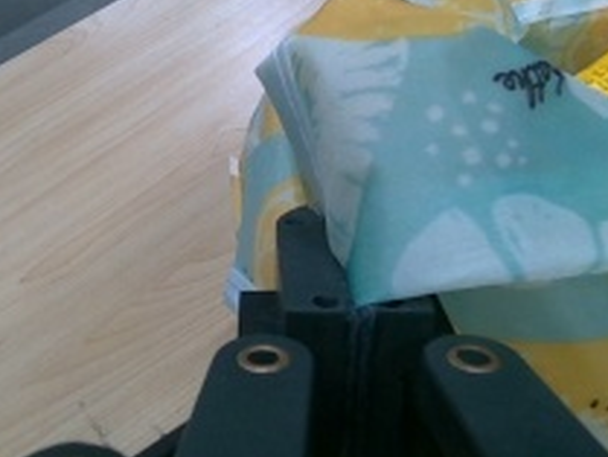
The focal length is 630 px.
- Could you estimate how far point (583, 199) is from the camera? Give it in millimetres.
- 95 mm.
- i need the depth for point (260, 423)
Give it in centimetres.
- 6.1 cm.
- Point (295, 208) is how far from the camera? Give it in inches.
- 5.1 in.
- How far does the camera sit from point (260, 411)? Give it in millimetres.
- 63 mm.
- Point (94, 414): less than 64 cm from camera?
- Yes.
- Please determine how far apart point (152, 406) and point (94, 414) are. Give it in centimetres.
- 2.6 cm.
